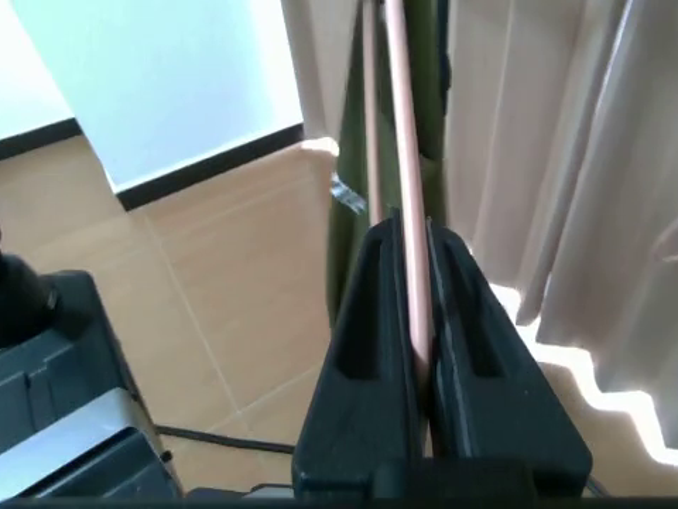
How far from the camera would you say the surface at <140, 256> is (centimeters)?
164.7 cm from the camera.
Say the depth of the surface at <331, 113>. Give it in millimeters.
Its depth is about 1513 mm.
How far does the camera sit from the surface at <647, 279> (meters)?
Close to 0.829 m.
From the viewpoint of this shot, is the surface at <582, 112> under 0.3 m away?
No
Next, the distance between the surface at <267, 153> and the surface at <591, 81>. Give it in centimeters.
It's about 141.8 cm.
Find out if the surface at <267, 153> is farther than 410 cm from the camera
No
